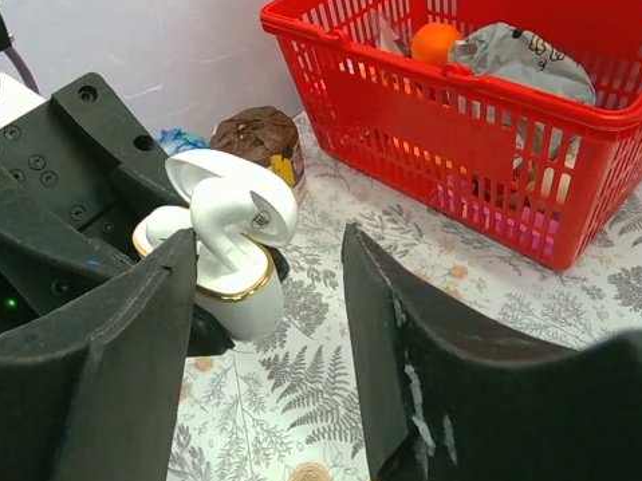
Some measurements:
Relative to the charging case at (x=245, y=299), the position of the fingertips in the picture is higher.
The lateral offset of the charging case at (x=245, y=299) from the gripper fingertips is 7 millimeters left.
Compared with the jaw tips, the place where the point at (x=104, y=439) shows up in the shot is lower.
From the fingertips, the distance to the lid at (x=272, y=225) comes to 5 millimeters.
